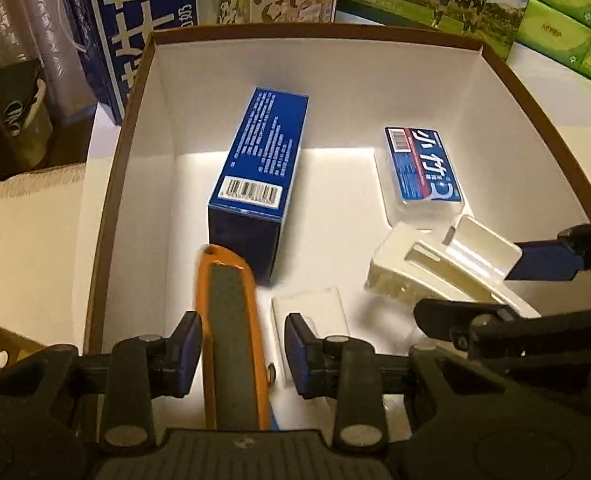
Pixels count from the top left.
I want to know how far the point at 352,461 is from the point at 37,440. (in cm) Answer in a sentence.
The 3D distance between the point at 352,461 and the point at 37,440 comes to 5.2 cm.
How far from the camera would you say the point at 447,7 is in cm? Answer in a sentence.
The camera is separated from the point at 447,7 by 40.7 cm.
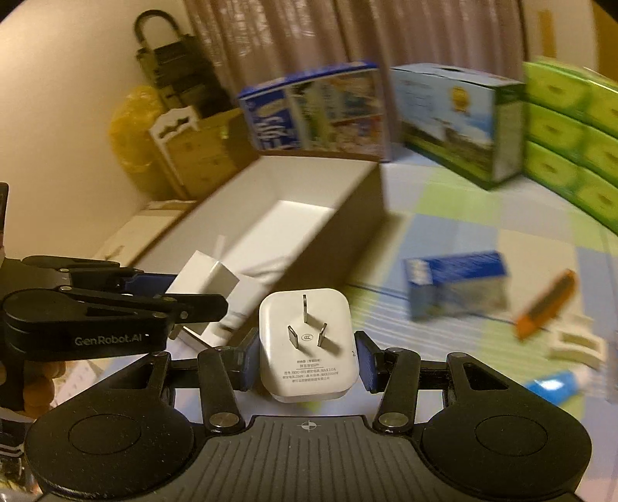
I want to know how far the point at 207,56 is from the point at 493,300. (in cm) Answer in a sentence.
The 3D distance between the point at 207,56 and the point at 493,300 comes to 212.4 cm.
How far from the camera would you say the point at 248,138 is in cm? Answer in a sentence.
The camera is separated from the point at 248,138 by 118.2 cm.
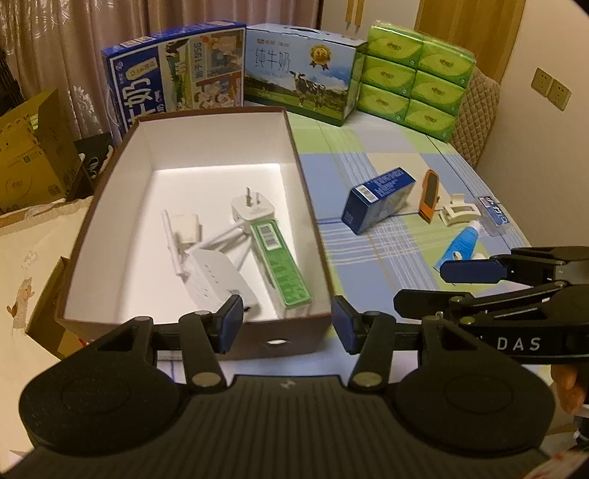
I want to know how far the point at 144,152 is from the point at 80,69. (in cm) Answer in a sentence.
The 3D distance between the point at 144,152 and the point at 80,69 comes to 128.2 cm.
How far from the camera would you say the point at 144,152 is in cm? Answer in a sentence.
The camera is separated from the point at 144,152 by 40.9 cm.
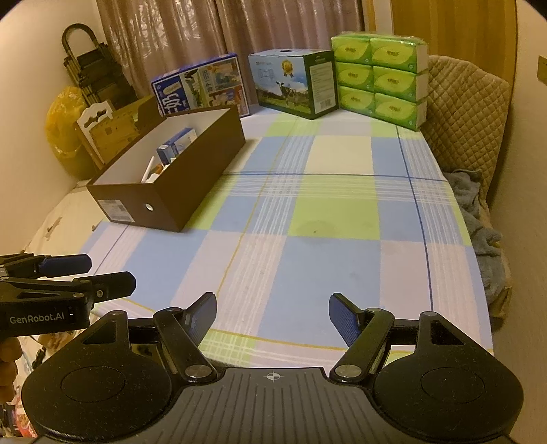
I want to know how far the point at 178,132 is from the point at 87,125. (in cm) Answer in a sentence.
The 3D distance between the point at 178,132 and the point at 87,125 comes to 113.9 cm.
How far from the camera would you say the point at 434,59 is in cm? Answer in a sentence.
The camera is separated from the point at 434,59 by 52.9 cm.
